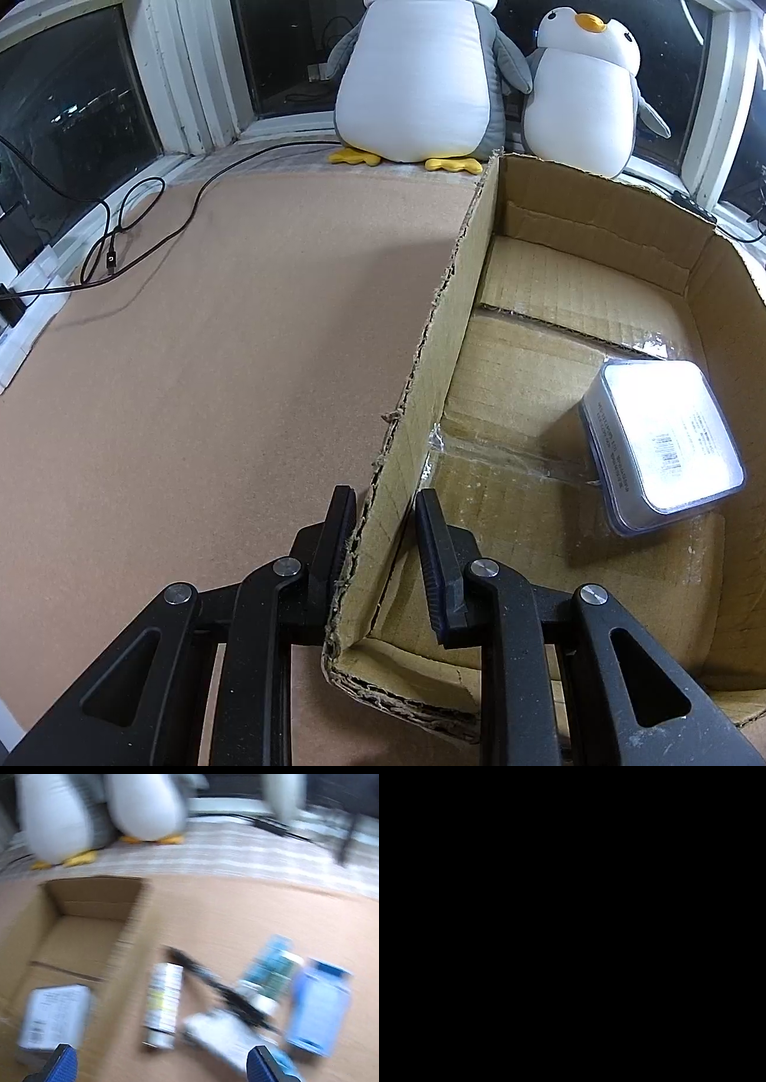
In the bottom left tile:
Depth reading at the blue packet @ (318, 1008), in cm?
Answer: 19.7 cm
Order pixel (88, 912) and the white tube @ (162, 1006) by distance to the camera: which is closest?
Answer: the white tube @ (162, 1006)
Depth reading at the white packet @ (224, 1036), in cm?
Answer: 19.1 cm
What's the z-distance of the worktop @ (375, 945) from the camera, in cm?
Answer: 24.4 cm
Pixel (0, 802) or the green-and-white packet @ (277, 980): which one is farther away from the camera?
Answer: pixel (0, 802)
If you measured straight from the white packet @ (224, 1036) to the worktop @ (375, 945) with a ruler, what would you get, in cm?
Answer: 20.0 cm
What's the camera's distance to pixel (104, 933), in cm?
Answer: 30.4 cm
